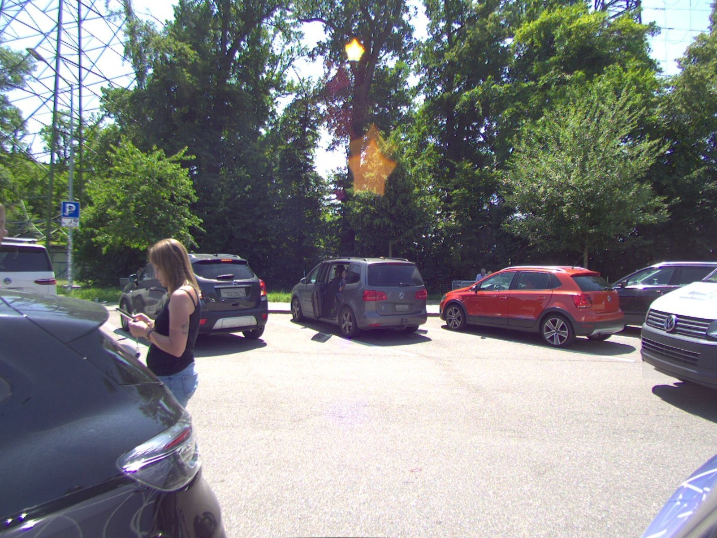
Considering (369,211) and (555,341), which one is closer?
(555,341)

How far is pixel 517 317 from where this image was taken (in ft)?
29.9

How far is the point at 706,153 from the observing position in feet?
72.4

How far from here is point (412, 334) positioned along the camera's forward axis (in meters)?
9.40

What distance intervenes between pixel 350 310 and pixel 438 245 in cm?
1668

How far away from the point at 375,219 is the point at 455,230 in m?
8.32

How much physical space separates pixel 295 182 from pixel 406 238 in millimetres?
14851

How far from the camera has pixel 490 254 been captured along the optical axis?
24585 mm

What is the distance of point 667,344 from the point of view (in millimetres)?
5408

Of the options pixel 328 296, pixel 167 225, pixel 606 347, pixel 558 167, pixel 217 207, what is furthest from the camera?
pixel 217 207

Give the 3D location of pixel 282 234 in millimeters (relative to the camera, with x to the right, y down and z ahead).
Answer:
(-4687, -2050, 27090)

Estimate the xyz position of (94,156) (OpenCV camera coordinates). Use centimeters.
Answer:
(-1636, -673, 2682)

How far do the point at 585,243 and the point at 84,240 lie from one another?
3211 cm

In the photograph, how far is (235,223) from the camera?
26.2 meters

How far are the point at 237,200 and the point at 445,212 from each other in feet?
43.0

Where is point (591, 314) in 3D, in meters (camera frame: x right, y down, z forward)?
(4.15, 0.77, 8.14)

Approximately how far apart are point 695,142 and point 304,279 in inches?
853

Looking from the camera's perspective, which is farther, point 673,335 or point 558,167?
point 558,167

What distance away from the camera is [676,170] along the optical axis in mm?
22878

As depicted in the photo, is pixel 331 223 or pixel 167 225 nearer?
pixel 167 225

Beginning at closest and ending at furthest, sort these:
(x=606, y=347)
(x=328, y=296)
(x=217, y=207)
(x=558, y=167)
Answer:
(x=606, y=347) → (x=328, y=296) → (x=558, y=167) → (x=217, y=207)

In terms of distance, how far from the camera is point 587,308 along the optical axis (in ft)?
26.9

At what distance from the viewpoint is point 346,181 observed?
2552cm
